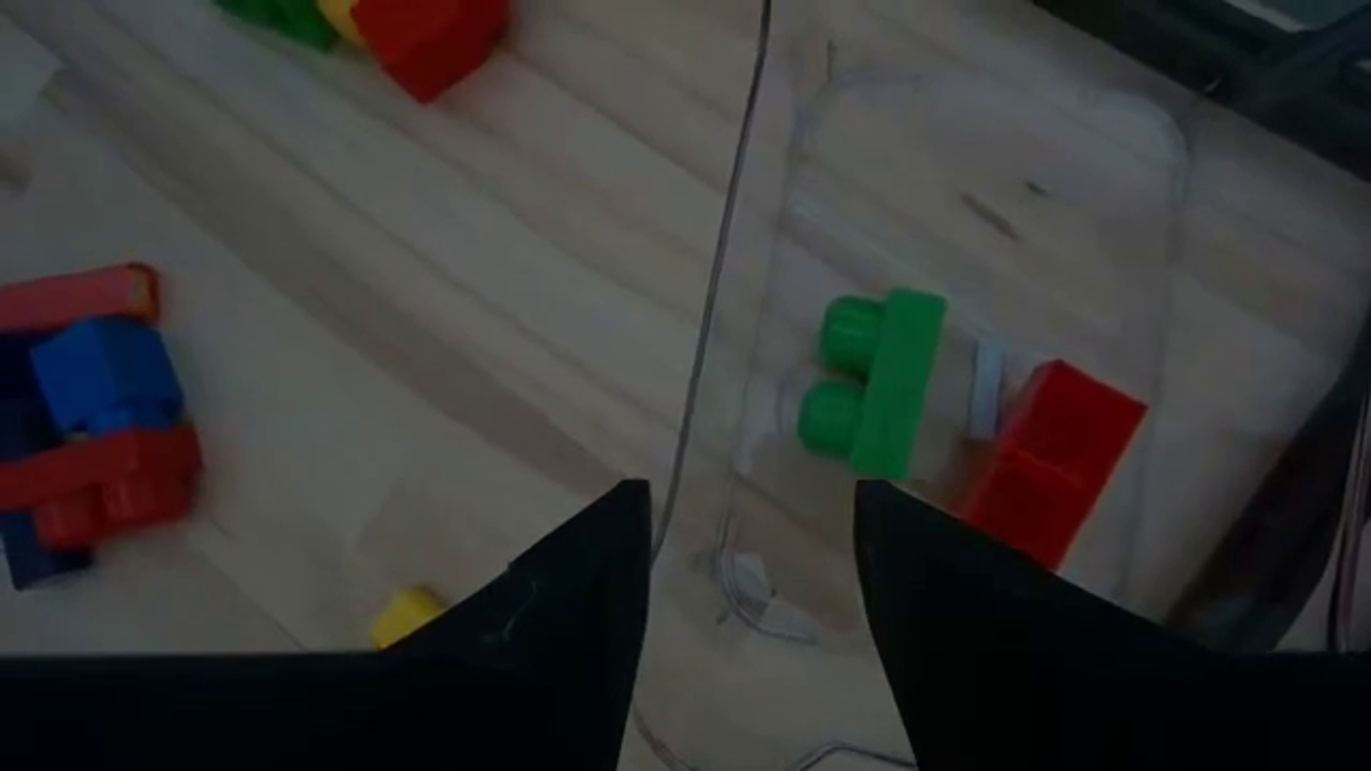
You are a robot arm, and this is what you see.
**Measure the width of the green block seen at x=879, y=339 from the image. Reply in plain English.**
Somewhere near 3.7 cm.

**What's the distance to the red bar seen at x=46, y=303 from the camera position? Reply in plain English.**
About 30.9 cm from the camera.

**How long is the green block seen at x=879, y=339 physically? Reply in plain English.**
Probably 6.1 cm.

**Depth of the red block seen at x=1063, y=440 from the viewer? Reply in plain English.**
About 22.3 cm.

